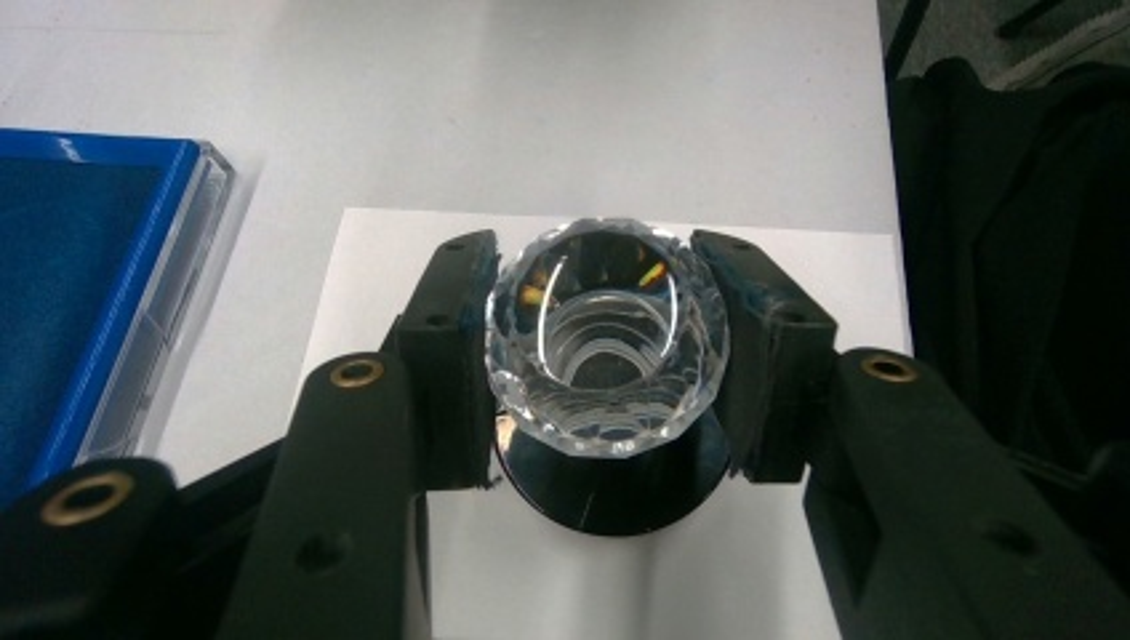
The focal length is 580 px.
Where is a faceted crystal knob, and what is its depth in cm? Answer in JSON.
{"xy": [606, 310], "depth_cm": 9.3}
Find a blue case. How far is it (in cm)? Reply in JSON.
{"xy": [110, 201], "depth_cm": 15.3}
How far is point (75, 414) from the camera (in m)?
0.13
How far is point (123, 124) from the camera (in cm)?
18.1
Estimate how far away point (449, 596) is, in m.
0.13
